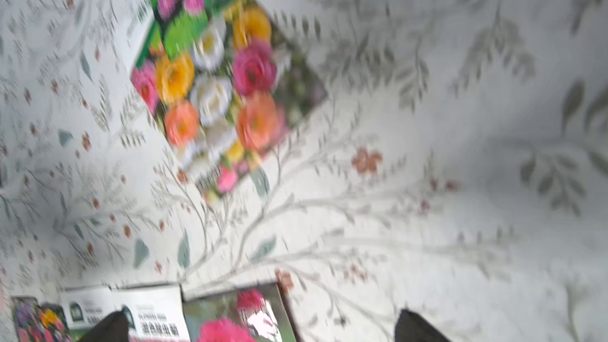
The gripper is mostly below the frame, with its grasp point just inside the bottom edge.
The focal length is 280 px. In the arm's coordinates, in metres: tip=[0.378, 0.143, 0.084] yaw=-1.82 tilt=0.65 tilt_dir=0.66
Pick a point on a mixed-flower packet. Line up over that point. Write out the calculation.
Mixed-flower packet: at (227, 97)
Spot straight below the gripper: (335, 256)
Gap right in the image ~ -0.076 m
Gap up in the image ~ 0.089 m
Image right, in the arm's axes = (cos(yaw), sin(yaw)) = (cos(-1.82), sin(-1.82)) = (-0.247, -0.969)
Image up, in the arm's axes = (-sin(yaw), cos(yaw)) = (0.969, -0.247)
Move = gap right * image right + gap up * image up = -0.076 * (-0.247, -0.969) + 0.089 * (0.969, -0.247) = (0.105, 0.052) m
New position = tip + move = (0.378, 0.143) + (0.105, 0.052) = (0.483, 0.195) m
Length of the move = sqrt(0.105**2 + 0.052**2) = 0.117 m
Lined up to begin with (within 0.02 m)? 0.117 >= 0.02, so no
